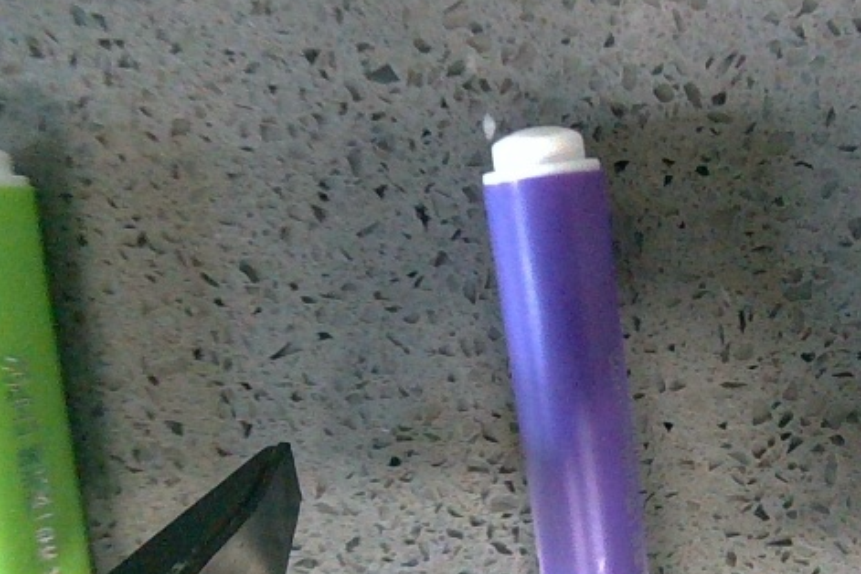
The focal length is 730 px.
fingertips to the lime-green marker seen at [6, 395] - 3.2 in
